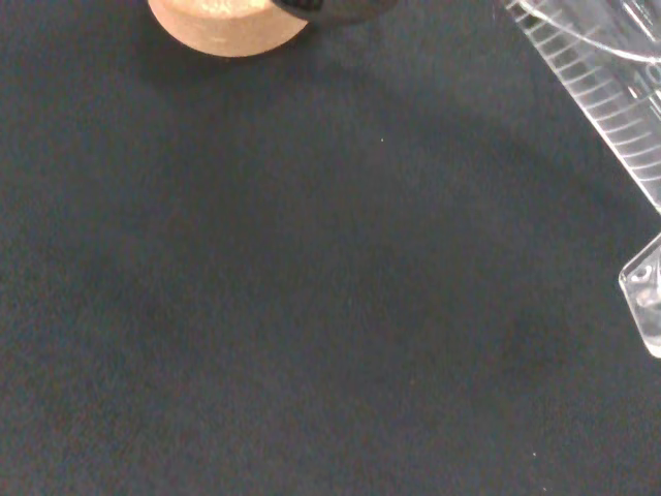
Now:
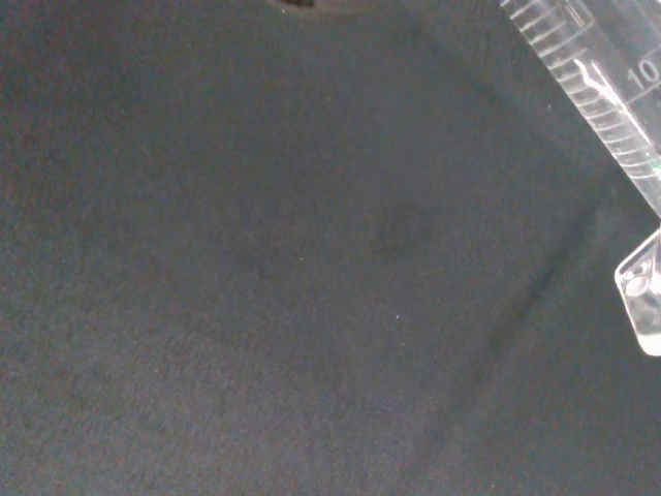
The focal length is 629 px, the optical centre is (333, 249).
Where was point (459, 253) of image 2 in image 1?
[600, 375]
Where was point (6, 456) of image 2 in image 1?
out of view
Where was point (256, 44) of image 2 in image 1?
[357, 171]
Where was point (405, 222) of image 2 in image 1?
[529, 340]
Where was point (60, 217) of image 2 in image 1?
[170, 342]
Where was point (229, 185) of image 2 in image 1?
[334, 305]
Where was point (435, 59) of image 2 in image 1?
[541, 170]
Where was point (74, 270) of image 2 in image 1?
[180, 396]
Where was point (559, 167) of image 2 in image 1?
out of view
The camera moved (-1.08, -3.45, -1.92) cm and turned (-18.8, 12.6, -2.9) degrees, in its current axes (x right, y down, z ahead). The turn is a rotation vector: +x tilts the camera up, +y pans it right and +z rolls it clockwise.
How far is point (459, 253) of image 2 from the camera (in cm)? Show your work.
Match in image 1: (600, 375)
Lens distortion: small
Without the rotation = (600, 375) rotated by (18.8, -12.6, 2.9) degrees = (444, 173)
Disparity in y = 173 - 253 = -80 px
Pixels from centre = 173 - 249 = -76 px
Depth = (focal length · move down - pixels from centre · move ahead) / disparity = (629 · (-3.45) - (-76) · (-1.92)) / (-80) = (-2170.05 - 145.92) / (-80) = -2315.97 / (-80) = 28.9 cm
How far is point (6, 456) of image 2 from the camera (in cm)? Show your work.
Match in image 1: out of view, so can't triangulate
Depth by eye ≈ 24.9 cm
